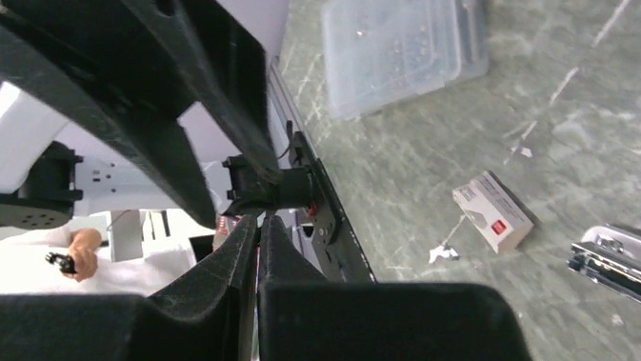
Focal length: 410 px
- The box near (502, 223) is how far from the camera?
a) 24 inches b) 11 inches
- b) 11 inches
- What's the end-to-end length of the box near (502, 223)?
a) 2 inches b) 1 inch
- a) 2 inches
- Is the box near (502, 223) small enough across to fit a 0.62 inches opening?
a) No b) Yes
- a) No
